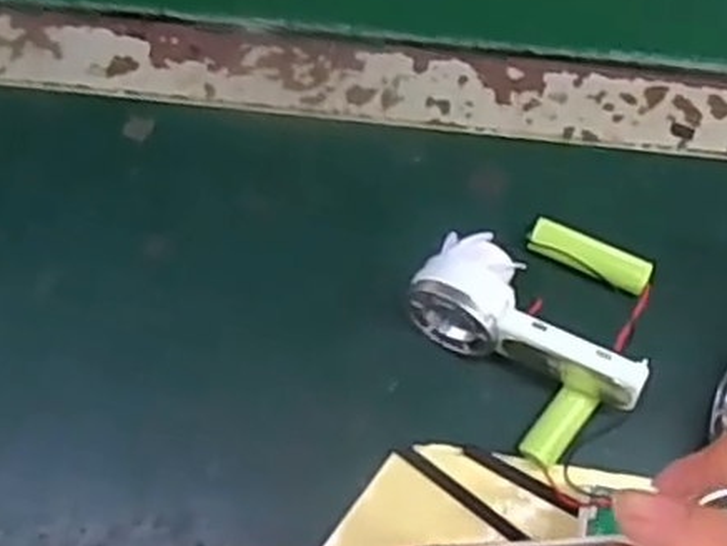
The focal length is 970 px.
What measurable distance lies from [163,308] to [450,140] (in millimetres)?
142

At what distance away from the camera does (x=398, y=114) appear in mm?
435

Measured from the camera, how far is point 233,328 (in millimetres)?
404

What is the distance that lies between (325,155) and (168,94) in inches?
3.19

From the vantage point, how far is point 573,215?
1.346ft

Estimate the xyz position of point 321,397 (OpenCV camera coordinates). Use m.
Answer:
(-0.016, 0.048, 0.391)

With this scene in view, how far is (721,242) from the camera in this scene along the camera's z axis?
404 mm

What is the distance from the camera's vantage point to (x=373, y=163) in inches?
16.62

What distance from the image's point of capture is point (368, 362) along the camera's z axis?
0.394m

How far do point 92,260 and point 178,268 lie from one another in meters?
0.037

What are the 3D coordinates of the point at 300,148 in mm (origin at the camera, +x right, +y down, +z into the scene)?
(-27, -55, 426)

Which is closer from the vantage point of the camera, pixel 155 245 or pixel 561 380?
pixel 561 380

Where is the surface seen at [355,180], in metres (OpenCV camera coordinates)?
(-0.003, -0.041, 0.421)

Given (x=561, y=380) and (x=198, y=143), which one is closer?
(x=561, y=380)

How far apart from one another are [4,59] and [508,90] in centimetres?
23.3

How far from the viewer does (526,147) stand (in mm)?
423

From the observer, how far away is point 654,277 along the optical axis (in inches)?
15.64

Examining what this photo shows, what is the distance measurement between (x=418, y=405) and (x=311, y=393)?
0.140 ft

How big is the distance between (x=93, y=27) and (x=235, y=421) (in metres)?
0.200

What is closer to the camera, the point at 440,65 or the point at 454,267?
the point at 454,267

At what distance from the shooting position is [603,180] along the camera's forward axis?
41.6 cm
